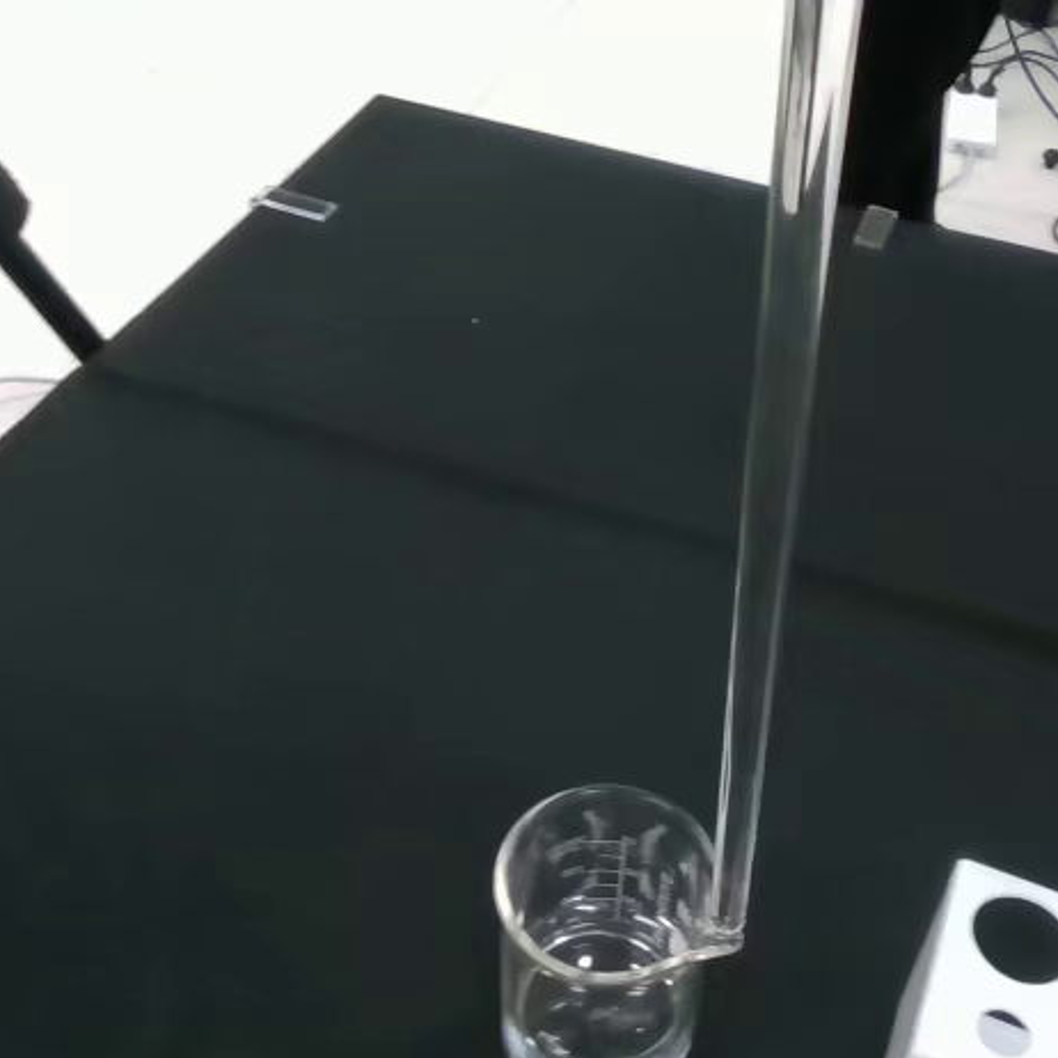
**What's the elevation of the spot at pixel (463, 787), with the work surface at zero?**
0.0 centimeters

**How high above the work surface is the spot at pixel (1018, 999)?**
8.4 centimeters

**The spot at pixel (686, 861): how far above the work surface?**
8.3 centimeters

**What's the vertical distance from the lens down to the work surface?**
45.2 centimeters

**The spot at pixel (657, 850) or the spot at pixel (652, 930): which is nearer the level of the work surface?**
The spot at pixel (652, 930)

